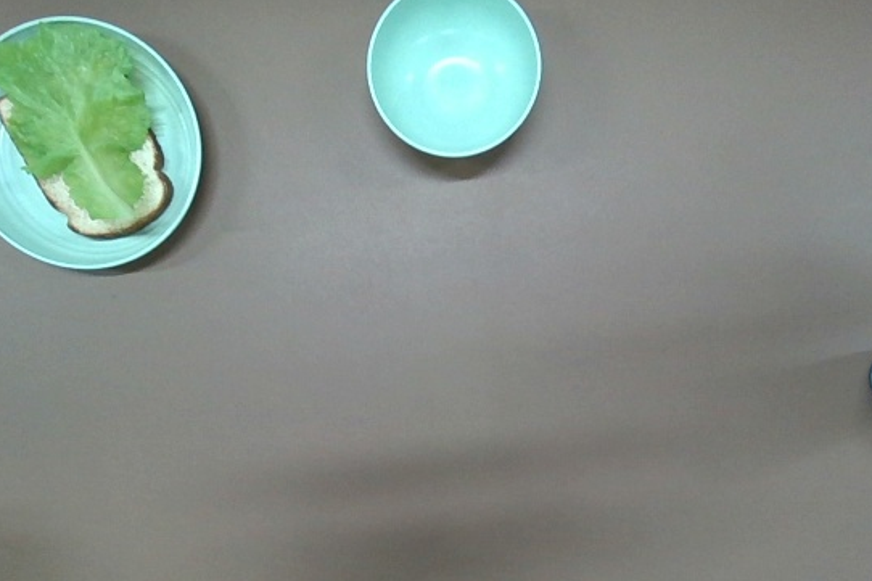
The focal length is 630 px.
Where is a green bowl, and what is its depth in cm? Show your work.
Pixel: (456, 63)
Endpoints: (367, 74), (539, 74)
Apparent span = 539 - 367 = 172 px
Actual span: about 13.7 cm
Distance from the camera = focal length * actual span / apparent span = 630 * 13.7 / 172 = 50.2 cm
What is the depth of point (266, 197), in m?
0.54
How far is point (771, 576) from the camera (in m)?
0.59
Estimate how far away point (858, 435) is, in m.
0.58
